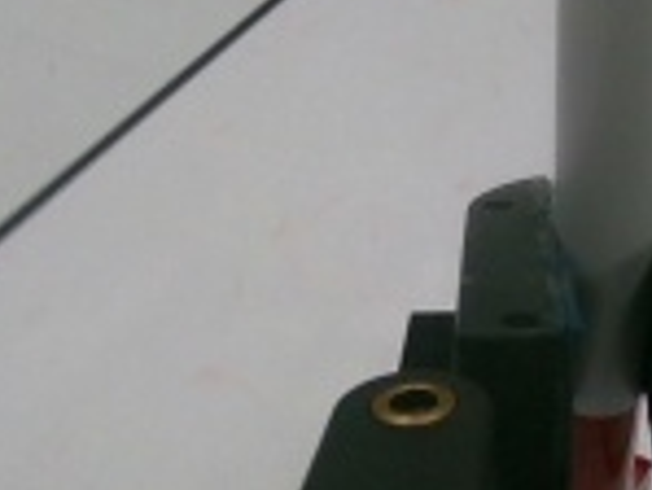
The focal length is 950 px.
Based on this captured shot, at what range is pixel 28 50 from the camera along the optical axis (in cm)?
25.0

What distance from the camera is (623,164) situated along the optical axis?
8.6 centimetres

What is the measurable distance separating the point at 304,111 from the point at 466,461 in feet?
0.491

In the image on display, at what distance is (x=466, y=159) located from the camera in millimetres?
192

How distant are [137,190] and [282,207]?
0.030 meters

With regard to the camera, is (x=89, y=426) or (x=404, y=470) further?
(x=89, y=426)

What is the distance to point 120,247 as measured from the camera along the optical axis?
0.193 meters

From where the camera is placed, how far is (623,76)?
81 mm

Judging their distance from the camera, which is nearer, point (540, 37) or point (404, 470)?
point (404, 470)

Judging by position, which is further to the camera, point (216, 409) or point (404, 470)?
point (216, 409)

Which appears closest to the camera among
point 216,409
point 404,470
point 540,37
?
point 404,470

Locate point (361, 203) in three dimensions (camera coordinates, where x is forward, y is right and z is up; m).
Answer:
(0.189, 0.008, 0.008)

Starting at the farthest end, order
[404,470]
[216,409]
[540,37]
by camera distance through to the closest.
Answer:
[540,37] > [216,409] > [404,470]

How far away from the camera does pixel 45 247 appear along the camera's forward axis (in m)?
0.196

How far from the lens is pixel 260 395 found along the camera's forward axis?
162mm

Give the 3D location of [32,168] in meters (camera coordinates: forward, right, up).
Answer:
(0.219, -0.059, 0.015)

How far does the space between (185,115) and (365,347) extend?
77 millimetres

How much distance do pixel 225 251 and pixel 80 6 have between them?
10.3 centimetres

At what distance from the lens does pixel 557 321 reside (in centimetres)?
8.1

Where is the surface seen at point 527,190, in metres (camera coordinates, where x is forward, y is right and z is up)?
(0.111, 0.024, 0.007)

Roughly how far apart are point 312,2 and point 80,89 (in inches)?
2.22

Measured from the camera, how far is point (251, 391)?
0.534ft
